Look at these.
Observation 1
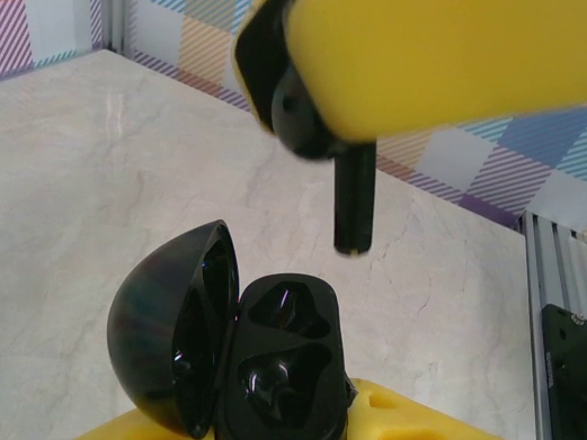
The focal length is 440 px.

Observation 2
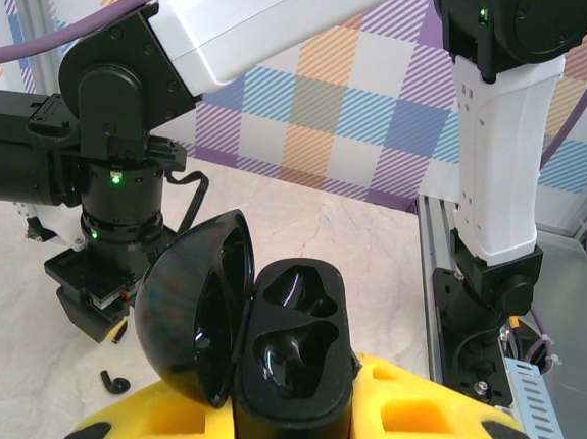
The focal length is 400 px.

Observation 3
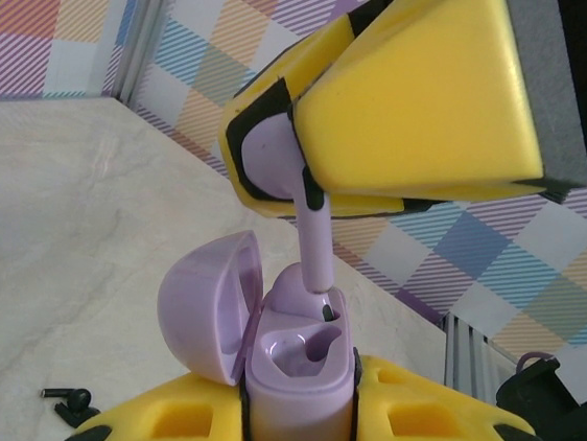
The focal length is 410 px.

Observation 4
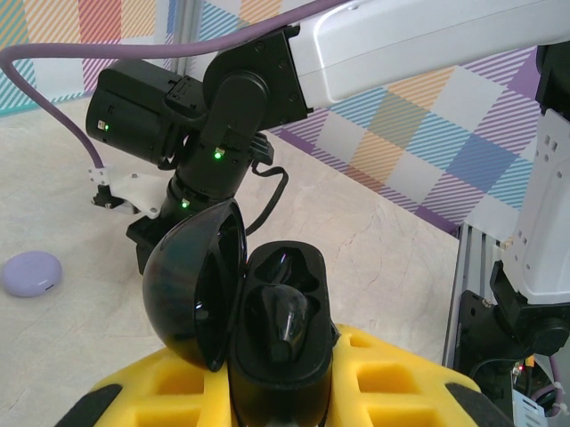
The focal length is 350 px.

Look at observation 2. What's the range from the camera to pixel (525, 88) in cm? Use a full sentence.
From the lens, pixel (525, 88) is about 27.4 centimeters away.

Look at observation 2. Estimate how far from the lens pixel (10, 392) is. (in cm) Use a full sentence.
Looking through the camera, pixel (10, 392) is about 34.3 centimeters away.

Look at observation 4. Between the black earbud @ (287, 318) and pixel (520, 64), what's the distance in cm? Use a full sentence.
The black earbud @ (287, 318) and pixel (520, 64) sit about 68.2 centimeters from each other.

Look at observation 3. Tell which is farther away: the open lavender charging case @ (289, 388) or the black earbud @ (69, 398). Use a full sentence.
Ranking the open lavender charging case @ (289, 388) and the black earbud @ (69, 398) by depth, the farther comes out as the black earbud.

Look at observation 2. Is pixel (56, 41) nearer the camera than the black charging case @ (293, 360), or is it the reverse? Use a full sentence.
Between pixel (56, 41) and the black charging case @ (293, 360), the one that comes first in depth is the black charging case @ (293, 360).

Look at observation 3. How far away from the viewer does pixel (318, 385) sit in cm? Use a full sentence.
Looking through the camera, pixel (318, 385) is about 6.6 centimeters away.

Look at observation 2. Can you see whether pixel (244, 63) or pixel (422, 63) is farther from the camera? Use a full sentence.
Of pixel (244, 63) and pixel (422, 63), the more distant from the viewpoint is pixel (422, 63).

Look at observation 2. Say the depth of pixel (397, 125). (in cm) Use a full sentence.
The depth of pixel (397, 125) is 69.7 centimeters.

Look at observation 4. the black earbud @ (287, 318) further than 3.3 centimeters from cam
yes

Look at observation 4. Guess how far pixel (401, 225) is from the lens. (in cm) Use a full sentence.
Measured from the camera, pixel (401, 225) is 63.6 centimeters away.

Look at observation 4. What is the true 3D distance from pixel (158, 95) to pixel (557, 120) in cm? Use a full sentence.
Pixel (557, 120) lies at a distance from pixel (158, 95) of about 30.2 centimeters.

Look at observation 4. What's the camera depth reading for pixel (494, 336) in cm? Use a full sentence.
The camera is separated from pixel (494, 336) by 42.0 centimeters.

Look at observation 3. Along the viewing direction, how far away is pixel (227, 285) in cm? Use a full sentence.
The image puts pixel (227, 285) at a depth of 7.4 centimeters.

